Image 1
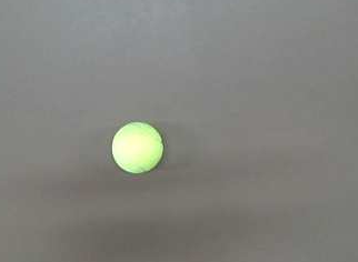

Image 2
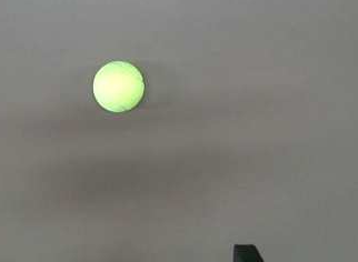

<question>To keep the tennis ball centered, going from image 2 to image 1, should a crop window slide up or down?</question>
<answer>down</answer>
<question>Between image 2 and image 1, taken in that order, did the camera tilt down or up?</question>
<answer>up</answer>
